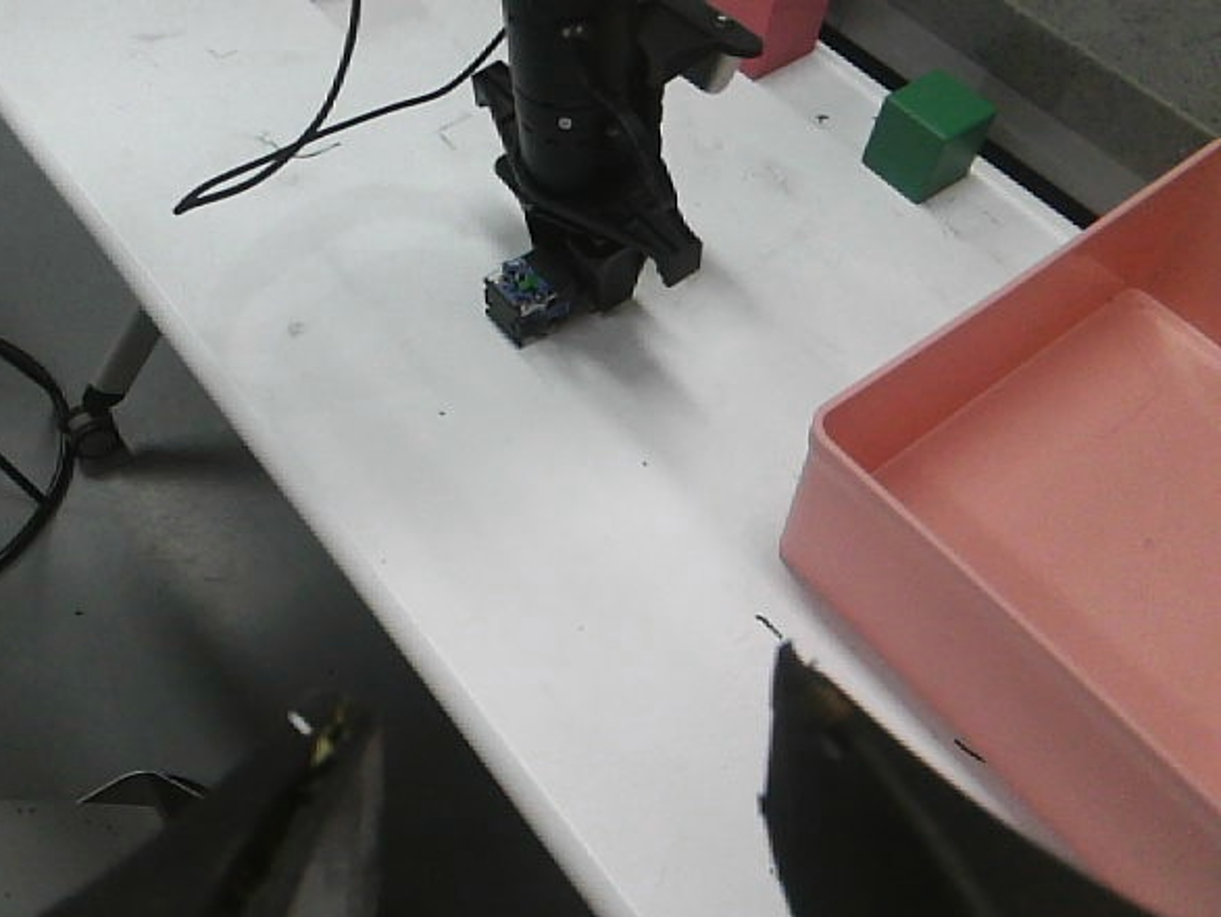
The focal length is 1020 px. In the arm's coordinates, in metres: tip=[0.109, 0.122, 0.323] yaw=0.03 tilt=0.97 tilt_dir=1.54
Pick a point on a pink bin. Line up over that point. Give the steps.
Pink bin: pixel (1005, 515)
Going straight down, the gripper lands: below the picture
Error right in the picture ≈ 0.241 m
Error up in the picture ≈ 0.226 m
Picture right, in the arm's axes = (cos(yaw), sin(yaw)) = (cos(0.03), sin(0.03)) = (1.000, 0.030)
Picture up, in the arm's axes = (-sin(yaw), cos(yaw)) = (-0.030, 1.000)
Move = error right · picture right + error up · picture up = 0.241 · (1.000, 0.030) + 0.226 · (-0.030, 1.000) = (0.234, 0.233) m
Target = tip + move = (0.109, 0.122) + (0.234, 0.233) = (0.343, 0.355) m
Distance to move = √(0.234² + 0.233²) = 0.330 m
Lined up before moving (within 0.02 m)? 0.330 ≥ 0.02, so no
